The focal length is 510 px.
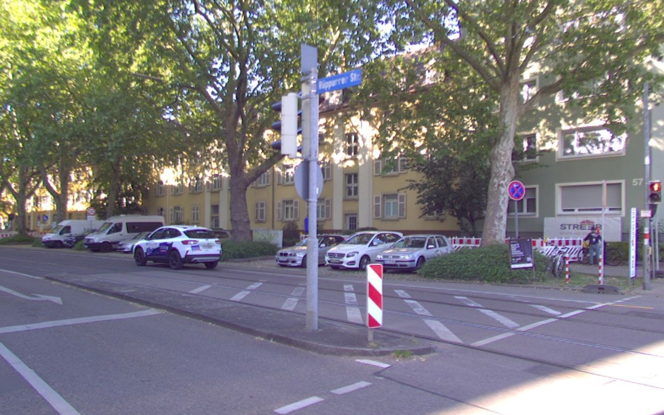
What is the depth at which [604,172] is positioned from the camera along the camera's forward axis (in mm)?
26127

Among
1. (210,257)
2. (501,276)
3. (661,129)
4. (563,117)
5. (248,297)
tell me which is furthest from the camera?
(563,117)

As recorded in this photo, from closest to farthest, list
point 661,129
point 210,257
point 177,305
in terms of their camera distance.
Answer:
point 177,305
point 210,257
point 661,129

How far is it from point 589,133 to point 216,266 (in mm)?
22385

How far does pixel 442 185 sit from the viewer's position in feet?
87.3

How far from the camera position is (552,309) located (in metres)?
10.6

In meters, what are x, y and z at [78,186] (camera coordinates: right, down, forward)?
(-35.52, -2.91, 69.64)

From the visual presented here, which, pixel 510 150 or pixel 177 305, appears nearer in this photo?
pixel 177 305

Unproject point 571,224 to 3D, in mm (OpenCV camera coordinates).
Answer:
(11830, 858, 26167)

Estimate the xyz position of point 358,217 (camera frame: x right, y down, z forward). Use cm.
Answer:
(186, 71, 3679)

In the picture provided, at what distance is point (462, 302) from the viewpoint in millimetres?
11526

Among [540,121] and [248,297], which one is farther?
[540,121]

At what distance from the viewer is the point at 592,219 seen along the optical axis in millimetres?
25649

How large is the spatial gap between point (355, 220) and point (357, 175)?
3.15 m

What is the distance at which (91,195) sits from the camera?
66544mm

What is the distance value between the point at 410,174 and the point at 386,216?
346cm

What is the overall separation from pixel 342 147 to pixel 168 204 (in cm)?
2495

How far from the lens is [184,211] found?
52292 mm

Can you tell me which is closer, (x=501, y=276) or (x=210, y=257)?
(x=501, y=276)

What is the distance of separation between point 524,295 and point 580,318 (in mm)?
3989

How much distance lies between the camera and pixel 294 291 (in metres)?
13.5

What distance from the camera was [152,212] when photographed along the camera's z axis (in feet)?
186

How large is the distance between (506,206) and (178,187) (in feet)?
137
